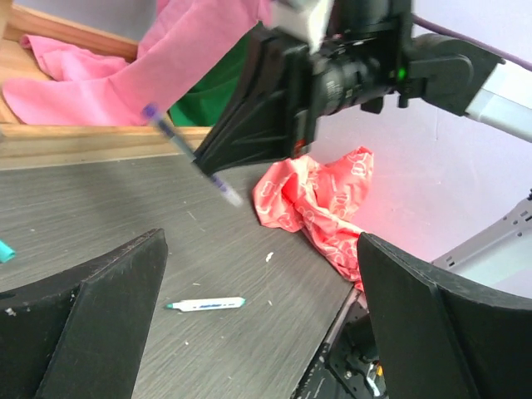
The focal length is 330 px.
**Camera view: the teal cap left or right of the gripper? Use a full sentence.**
With the gripper as reference, the teal cap sits to the left.

**On which side, left or right, of the fingers is the blue-ended pen located at (150, 111)? Use a full sentence.**
To grasp the blue-ended pen located at (150, 111), the jaws have to slide left.

**Approach-axis distance from fingertips to the teal cap, please. Give it in millimeters. Use a full sentence.**
In the pointing direction, the distance still to close between the jaws and the teal cap is 55 mm.

